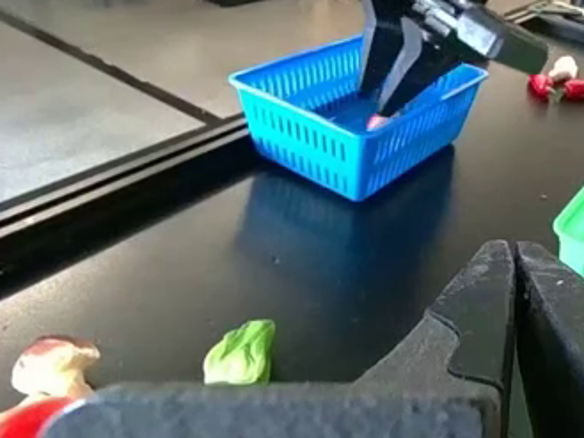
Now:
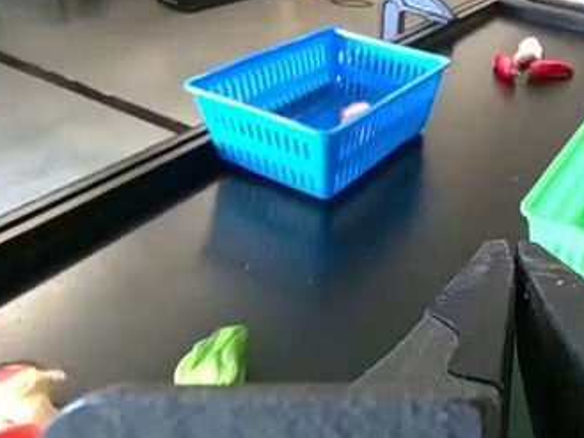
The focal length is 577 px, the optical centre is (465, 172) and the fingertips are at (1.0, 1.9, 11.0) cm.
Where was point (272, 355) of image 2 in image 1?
[299, 351]
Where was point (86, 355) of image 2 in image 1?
[120, 335]
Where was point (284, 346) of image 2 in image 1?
[313, 342]
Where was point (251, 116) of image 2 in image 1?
[291, 113]
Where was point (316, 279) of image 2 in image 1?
[345, 279]
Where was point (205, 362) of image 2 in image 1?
[234, 353]
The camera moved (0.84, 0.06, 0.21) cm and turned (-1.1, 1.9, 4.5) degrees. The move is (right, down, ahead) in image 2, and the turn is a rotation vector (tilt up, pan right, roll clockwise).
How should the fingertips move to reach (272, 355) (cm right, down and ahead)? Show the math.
Match in image 1: (299, 351)
Lens distortion: small, but the shift is too small to rely on once the turn is undone
Depth by eye ≈ 24.7 cm
Right of the camera = (x - centre x) * depth / focal length = (272 - 465) * 24.7 / 577 = -8.3 cm
Down from the camera = (y - centre y) * depth / focal length = (355 - 172) * 24.7 / 577 = 7.8 cm
From the fingertips = (right, down, depth) - fingertips = (-8.3, 7.8, 24.7) - (1.0, 1.9, 11.0) = (-9.3, 5.9, 13.7) cm
Between the fingers? no
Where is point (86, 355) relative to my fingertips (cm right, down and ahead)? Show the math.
Match in image 1: (120, 335)
Lens distortion: small, but the shift is too small to rely on once the turn is undone
Depth by eye ≈ 23.8 cm
Right of the camera ≈ -15.9 cm
Down from the camera ≈ 7.7 cm
From the fingertips = (right, down, depth) - fingertips = (-15.9, 7.7, 23.8) - (1.0, 1.9, 11.0) = (-16.9, 5.8, 12.8) cm
Between the fingers? no
